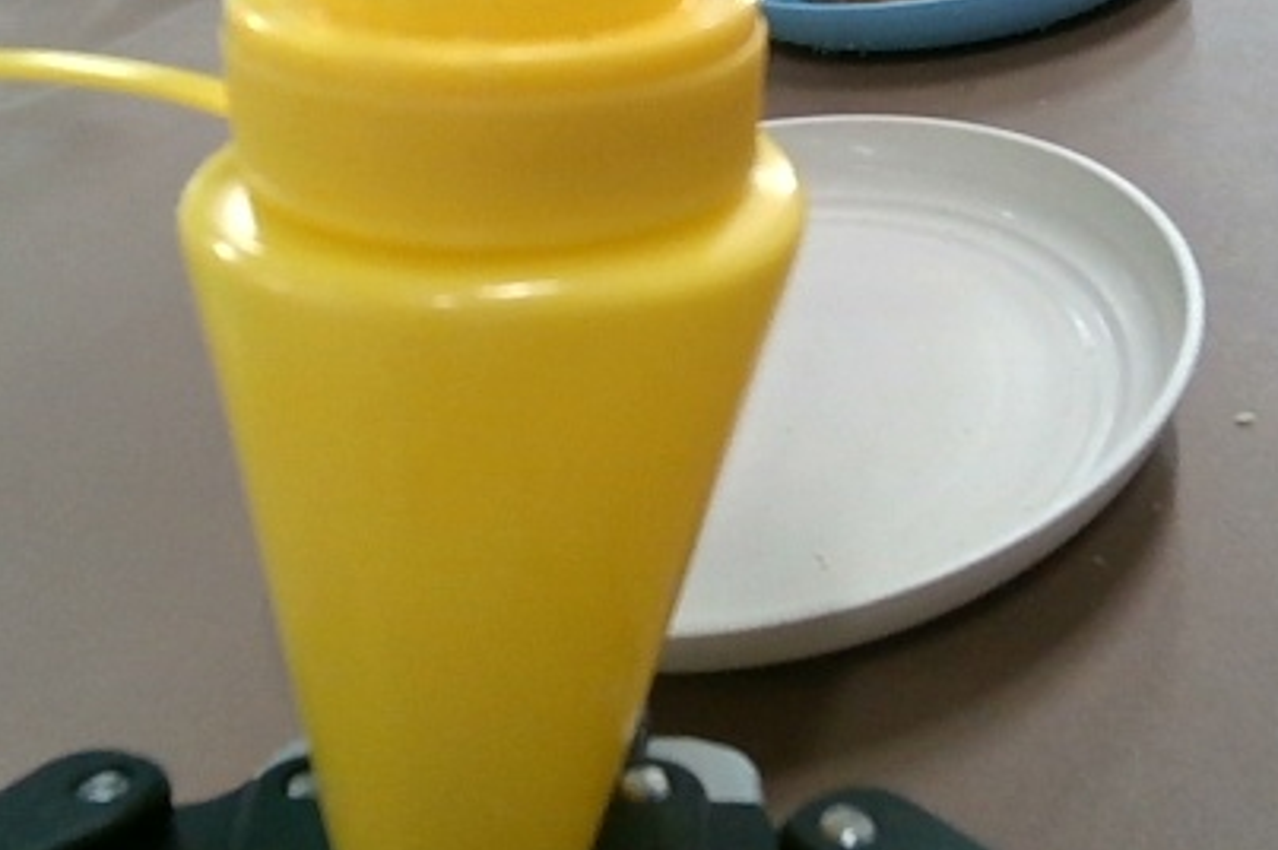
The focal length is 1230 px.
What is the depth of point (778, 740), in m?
0.201
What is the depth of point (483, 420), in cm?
7.0
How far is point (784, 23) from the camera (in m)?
0.462
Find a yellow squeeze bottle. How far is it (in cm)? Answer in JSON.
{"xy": [496, 220], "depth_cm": 6.9}
